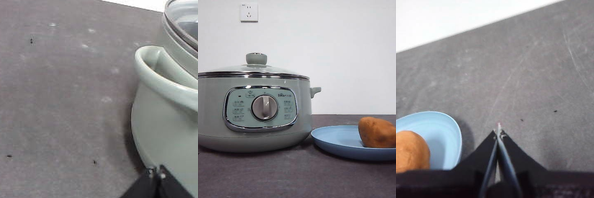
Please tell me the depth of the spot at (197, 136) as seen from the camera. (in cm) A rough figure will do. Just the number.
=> 22
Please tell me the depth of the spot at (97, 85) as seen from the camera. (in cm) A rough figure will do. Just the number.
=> 43
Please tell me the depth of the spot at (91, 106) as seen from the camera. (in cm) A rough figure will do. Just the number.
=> 39
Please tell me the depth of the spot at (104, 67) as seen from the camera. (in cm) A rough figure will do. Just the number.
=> 48
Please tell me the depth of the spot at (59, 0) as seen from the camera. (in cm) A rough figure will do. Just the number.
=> 69
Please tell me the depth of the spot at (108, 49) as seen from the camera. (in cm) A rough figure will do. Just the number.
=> 53
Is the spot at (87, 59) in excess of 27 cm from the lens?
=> yes
